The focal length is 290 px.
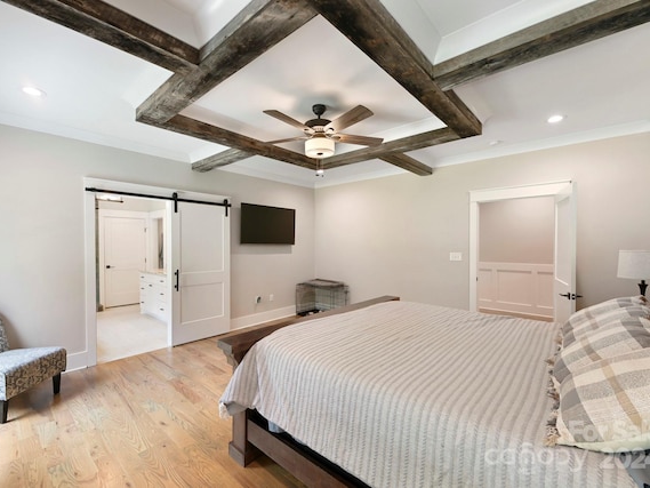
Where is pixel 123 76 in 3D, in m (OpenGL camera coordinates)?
(-1.45, 1.21, -2.09)

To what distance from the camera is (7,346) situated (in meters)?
2.59

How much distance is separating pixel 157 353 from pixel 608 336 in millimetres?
4118

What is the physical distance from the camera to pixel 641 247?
9.60 feet

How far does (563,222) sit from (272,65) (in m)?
3.16

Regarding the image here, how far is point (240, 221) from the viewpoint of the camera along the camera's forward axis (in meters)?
4.62

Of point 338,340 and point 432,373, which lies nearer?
point 432,373

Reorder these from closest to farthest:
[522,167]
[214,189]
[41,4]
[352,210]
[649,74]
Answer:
[41,4] < [649,74] < [522,167] < [214,189] < [352,210]

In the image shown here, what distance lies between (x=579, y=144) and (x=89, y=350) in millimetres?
5811

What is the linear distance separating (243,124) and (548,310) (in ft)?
18.5

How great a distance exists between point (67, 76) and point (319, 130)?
1.86 metres

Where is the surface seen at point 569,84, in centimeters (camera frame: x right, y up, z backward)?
(180, 118, -220)

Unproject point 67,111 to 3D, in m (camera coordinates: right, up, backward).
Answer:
(-2.36, 1.21, -2.65)

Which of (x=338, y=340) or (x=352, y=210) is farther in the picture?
(x=352, y=210)

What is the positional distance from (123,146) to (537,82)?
4.12 metres

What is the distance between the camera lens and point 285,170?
4896mm

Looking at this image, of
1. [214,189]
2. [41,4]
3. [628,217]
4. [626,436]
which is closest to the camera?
[626,436]

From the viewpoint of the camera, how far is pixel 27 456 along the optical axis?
1832mm

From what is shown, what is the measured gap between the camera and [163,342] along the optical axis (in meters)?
3.95

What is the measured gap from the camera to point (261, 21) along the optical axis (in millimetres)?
1356

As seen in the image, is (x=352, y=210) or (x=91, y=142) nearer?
(x=91, y=142)

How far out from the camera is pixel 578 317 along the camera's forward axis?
1.76 meters

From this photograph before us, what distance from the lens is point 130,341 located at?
402 cm
